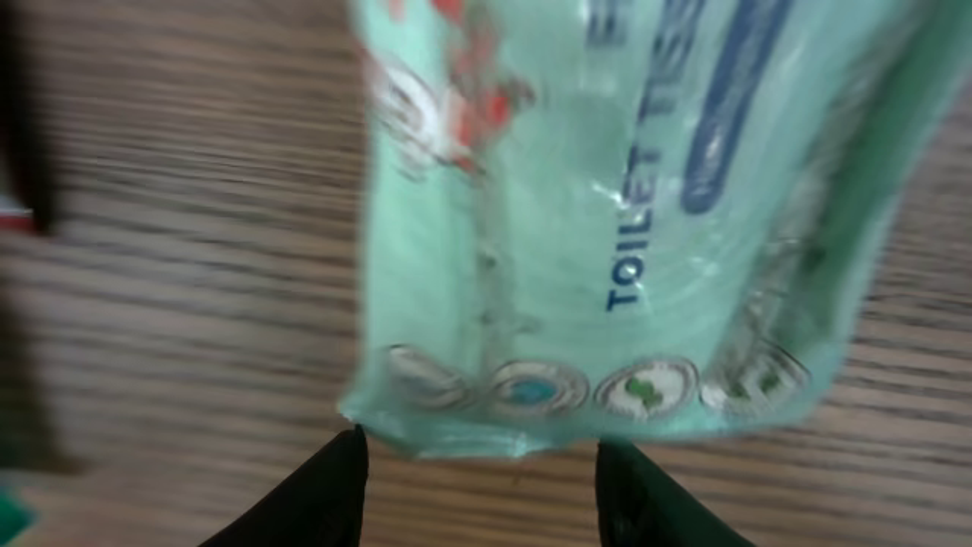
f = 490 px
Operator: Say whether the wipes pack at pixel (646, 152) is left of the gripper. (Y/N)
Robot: N
